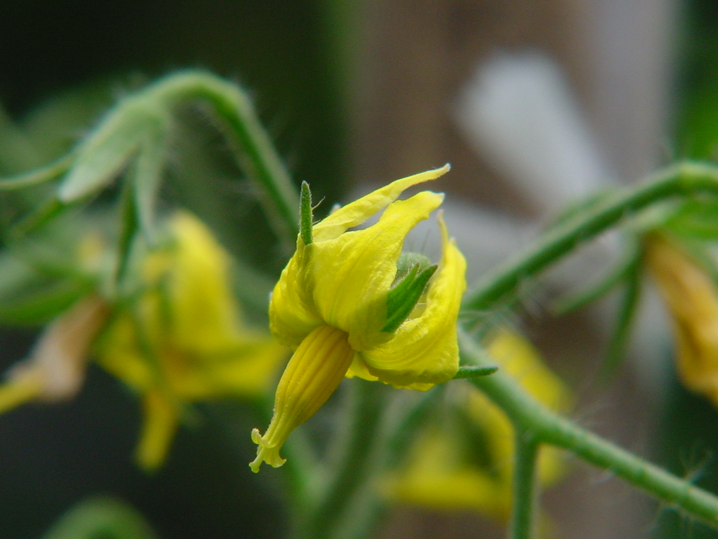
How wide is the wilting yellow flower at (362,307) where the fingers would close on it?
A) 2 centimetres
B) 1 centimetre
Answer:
B)
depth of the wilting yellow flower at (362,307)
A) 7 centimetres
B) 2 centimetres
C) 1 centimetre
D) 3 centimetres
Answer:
A)
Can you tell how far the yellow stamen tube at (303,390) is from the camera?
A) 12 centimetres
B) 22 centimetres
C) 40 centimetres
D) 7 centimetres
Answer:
D)
